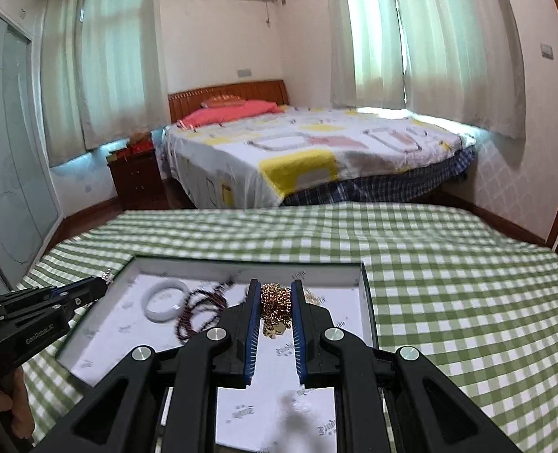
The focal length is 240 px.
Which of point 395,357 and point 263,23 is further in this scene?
point 263,23

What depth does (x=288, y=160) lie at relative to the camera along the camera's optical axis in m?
0.577

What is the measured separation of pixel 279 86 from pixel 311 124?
1.856m

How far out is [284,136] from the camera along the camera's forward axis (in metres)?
0.851

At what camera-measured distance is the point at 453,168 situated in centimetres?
104.3

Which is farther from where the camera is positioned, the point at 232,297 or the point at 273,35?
the point at 273,35

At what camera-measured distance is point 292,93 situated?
2.550m

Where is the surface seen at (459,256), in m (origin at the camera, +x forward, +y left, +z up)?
(0.296, -0.275, -0.045)

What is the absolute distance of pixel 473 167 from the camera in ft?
3.840

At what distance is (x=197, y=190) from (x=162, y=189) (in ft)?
3.617

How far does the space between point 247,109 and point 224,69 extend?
0.771 meters

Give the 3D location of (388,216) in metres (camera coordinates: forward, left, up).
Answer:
(0.450, -0.217, 0.021)

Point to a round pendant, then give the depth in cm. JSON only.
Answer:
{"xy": [280, 328], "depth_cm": 11.6}

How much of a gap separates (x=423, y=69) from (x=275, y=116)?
1.209 metres

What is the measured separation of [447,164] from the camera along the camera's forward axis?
3.258ft

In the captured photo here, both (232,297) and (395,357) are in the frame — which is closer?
(395,357)

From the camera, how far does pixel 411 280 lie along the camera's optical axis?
0.279 metres

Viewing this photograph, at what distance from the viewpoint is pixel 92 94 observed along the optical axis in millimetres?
1513
